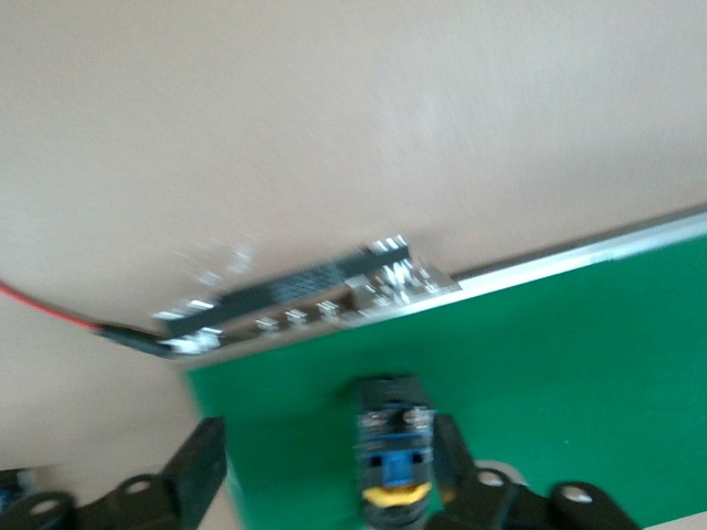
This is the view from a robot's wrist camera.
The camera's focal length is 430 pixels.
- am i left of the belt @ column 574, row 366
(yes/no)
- yes
